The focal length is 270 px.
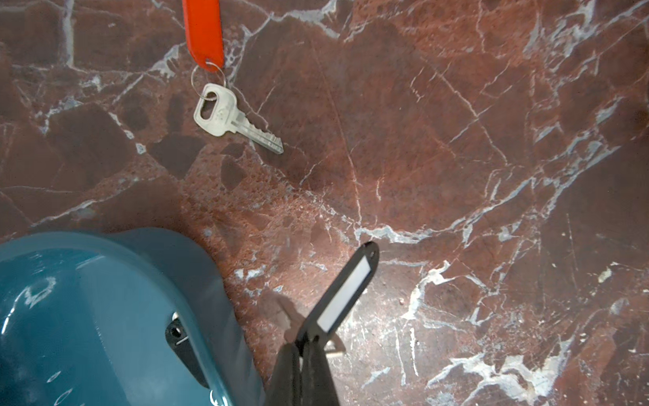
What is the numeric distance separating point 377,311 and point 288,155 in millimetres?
106

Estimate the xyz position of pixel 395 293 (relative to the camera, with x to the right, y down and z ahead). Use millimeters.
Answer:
(43, 53, 170)

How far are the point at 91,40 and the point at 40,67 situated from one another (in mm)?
32

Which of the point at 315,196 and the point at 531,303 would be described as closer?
the point at 315,196

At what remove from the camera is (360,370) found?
17.4 centimetres

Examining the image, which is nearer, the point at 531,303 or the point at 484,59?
the point at 484,59

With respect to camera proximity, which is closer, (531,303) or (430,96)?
(430,96)

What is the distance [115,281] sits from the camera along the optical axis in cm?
15.0

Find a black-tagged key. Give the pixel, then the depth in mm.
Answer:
(344, 293), 100 mm

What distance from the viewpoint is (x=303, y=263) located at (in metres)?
0.162

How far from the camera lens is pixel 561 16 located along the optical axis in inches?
6.32

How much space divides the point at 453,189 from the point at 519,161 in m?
0.041

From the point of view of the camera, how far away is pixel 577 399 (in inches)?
7.50

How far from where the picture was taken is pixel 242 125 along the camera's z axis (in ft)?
0.485

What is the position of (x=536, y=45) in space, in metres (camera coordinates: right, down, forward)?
(0.117, -0.082, 0.161)

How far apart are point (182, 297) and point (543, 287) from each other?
0.679 feet

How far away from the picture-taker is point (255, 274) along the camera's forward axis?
0.160 metres

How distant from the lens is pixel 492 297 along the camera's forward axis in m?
0.176
